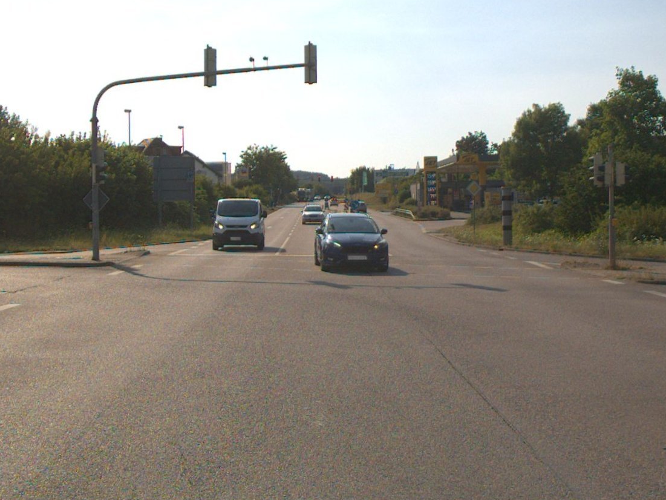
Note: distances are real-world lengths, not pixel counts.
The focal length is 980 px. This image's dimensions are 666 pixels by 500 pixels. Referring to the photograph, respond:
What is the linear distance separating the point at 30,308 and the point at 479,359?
27.4 ft

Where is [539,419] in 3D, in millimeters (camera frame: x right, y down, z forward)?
(1596, 1244, 7601)

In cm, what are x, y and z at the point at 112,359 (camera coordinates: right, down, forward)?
(-234, 110, 1038)

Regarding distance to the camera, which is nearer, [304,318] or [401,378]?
[401,378]

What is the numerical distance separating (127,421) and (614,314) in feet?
32.5

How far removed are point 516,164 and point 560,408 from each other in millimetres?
62300

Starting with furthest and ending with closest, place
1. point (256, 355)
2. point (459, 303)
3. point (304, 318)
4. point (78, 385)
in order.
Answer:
point (459, 303) > point (304, 318) > point (256, 355) > point (78, 385)

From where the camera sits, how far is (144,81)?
30342 mm

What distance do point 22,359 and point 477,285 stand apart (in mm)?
12436

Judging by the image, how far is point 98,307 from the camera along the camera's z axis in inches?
631

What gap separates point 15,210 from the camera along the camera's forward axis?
47419 mm

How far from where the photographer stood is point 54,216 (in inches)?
1954

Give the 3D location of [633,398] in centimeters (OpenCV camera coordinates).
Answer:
(254, 120, 837)

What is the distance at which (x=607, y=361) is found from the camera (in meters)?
10.5

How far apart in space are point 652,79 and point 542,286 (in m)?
44.1

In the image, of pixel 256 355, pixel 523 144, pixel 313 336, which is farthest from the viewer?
pixel 523 144

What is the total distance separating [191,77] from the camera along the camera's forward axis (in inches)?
1187

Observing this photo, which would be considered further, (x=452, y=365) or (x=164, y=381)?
(x=452, y=365)

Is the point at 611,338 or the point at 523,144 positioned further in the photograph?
the point at 523,144

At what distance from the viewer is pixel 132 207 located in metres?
55.3

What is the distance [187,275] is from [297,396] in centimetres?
1542

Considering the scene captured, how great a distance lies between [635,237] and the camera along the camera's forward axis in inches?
1294

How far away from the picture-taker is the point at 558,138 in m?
69.2
